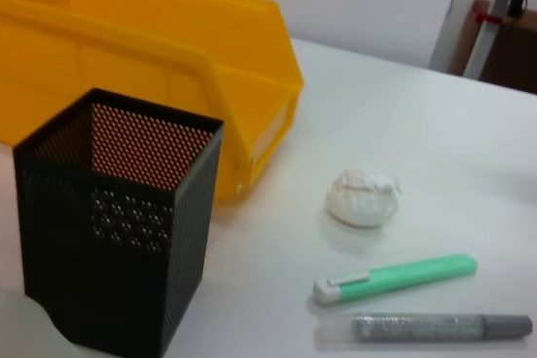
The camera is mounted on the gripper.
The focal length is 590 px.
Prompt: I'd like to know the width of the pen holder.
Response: 9.4 cm.

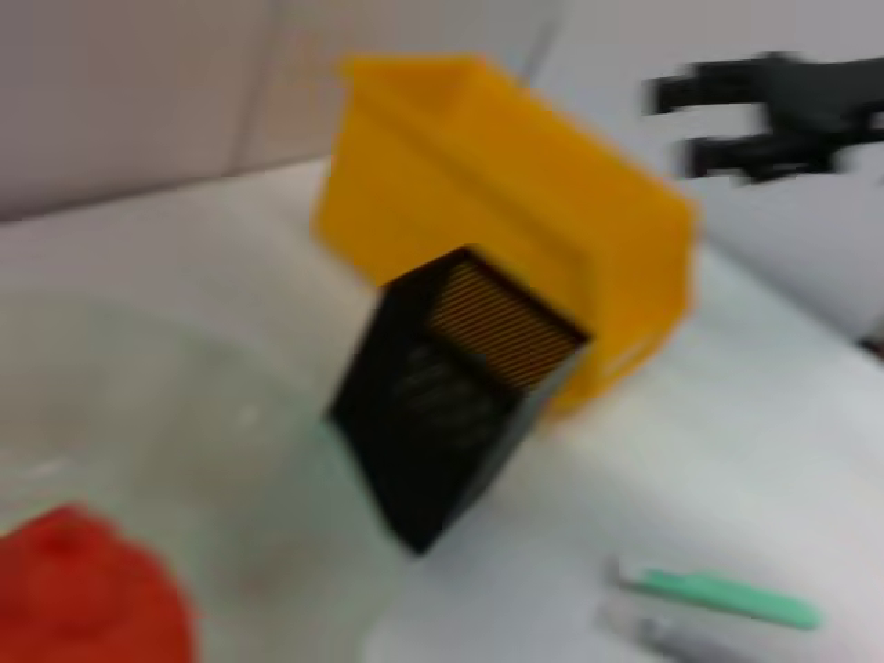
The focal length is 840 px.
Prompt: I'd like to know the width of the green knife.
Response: 1.7 cm.

